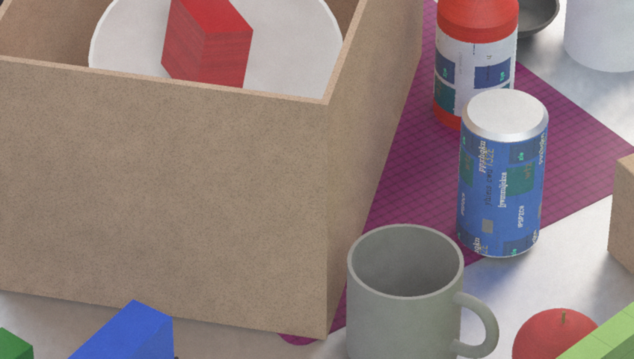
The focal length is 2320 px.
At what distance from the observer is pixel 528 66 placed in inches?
79.56

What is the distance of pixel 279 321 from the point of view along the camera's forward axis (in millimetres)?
1743

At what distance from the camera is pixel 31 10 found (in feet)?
5.76

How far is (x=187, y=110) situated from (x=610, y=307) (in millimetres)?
374

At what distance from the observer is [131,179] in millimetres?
1690

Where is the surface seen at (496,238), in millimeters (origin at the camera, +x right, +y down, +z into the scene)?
(139, 46, 1801)

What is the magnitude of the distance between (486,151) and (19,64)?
0.36 m

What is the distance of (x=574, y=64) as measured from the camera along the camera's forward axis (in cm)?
202.4

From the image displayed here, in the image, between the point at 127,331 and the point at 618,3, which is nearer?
the point at 127,331

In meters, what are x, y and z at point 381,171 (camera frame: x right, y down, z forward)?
(0.053, -0.006, 1.900)

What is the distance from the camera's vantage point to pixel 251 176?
1.66 metres

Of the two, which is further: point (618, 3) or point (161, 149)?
point (618, 3)

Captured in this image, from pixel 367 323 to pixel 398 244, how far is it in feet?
0.25

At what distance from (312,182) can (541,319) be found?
19.4 centimetres

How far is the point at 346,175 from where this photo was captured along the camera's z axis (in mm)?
1728

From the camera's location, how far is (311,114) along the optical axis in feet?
5.30

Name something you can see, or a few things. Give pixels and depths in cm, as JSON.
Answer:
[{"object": "block", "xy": [206, 43], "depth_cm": 176.8}]

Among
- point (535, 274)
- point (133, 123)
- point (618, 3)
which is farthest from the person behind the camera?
point (618, 3)
